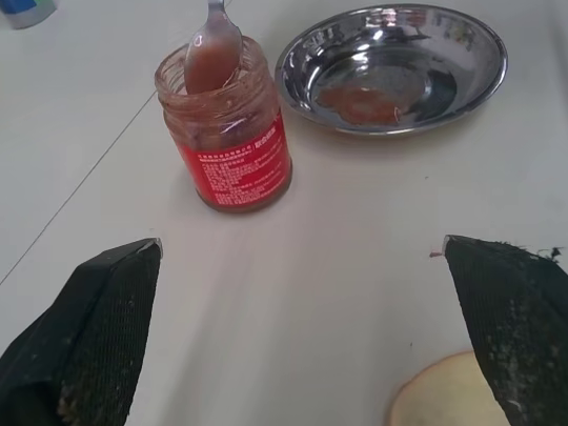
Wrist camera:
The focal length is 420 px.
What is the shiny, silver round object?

It is a shallow metal dish.

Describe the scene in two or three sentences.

An open glass jar with a red label stands on a white surface, with a spoon sticking out of it. Beside it is a shiny metal dish with some reddish spread inside. Two dark gripper fingers reach in from the sides, and part of a pale, round-edged item shows at the bottom.

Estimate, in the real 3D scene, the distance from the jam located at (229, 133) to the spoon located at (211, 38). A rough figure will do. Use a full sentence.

The distance from the jam located at (229, 133) to the spoon located at (211, 38) is 5 centimetres.

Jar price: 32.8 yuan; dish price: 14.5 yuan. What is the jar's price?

The jar's price is 32.8 yuan.

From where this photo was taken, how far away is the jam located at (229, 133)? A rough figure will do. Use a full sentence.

In camera coordinates, the jam located at (229, 133) has a depth of 19 centimetres.

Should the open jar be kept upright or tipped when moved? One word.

Upright

